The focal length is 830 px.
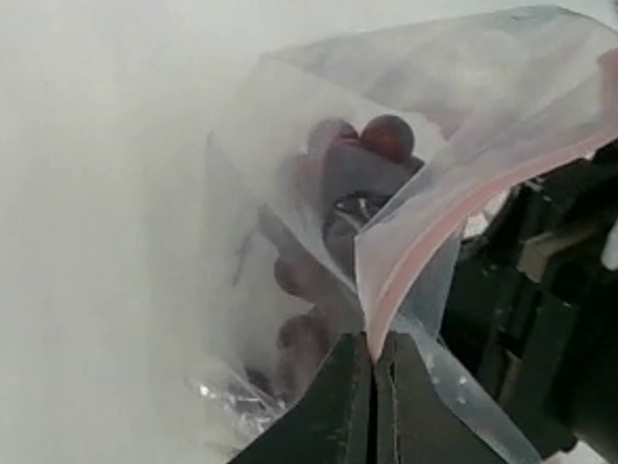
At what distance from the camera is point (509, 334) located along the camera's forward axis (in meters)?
0.215

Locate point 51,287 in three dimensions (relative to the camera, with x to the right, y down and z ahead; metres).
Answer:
(-0.105, 0.023, 0.347)

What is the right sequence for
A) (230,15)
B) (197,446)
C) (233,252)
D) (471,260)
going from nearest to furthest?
(471,260), (197,446), (233,252), (230,15)

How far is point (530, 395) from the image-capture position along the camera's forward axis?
213 mm

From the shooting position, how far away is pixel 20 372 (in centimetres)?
33.3

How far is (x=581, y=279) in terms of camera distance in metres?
0.196

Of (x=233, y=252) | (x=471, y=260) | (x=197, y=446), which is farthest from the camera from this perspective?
(x=233, y=252)

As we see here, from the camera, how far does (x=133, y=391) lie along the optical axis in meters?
0.347

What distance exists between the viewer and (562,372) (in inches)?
8.12

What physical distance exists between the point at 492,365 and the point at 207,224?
19.0 centimetres

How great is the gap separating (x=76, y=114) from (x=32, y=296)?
8.4 centimetres

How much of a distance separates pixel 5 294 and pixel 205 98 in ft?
0.423

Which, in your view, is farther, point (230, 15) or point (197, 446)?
point (230, 15)

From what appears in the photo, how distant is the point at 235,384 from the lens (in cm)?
36.2

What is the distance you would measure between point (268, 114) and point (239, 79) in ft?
0.088

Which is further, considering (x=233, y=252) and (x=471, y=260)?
(x=233, y=252)

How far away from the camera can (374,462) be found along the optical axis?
8.9 centimetres

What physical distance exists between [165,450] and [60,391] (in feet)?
0.161

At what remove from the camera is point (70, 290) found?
0.349m

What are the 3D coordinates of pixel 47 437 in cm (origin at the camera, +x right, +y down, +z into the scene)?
(-10.3, 8.1, 33.0)

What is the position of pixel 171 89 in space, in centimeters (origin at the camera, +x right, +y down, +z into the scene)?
(-6.4, -6.7, 39.3)

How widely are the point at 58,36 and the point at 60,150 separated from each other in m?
0.055
